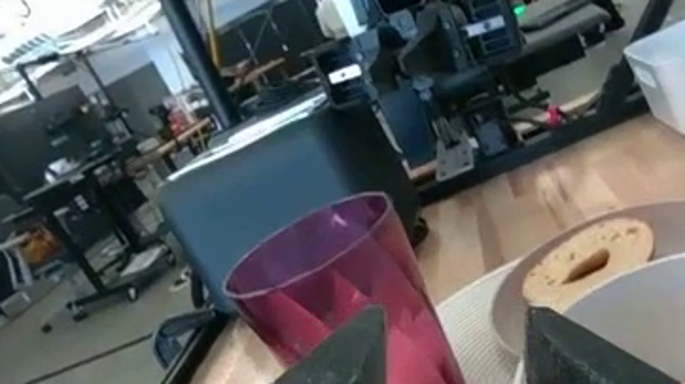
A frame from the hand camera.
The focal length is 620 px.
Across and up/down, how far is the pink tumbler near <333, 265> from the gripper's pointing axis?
Left 3.9 cm and down 4.7 cm

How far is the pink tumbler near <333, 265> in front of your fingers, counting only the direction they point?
Approximately 13.7 cm

